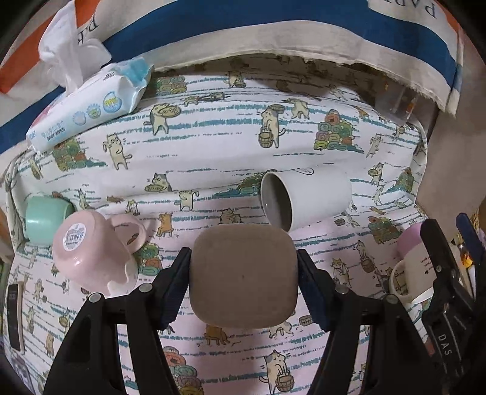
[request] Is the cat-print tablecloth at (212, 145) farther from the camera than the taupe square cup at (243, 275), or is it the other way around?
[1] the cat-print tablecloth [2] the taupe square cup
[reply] [1]
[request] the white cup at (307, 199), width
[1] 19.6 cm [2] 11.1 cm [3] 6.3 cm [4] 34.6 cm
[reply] [3]
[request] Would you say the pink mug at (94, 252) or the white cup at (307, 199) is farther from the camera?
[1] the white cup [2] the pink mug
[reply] [1]
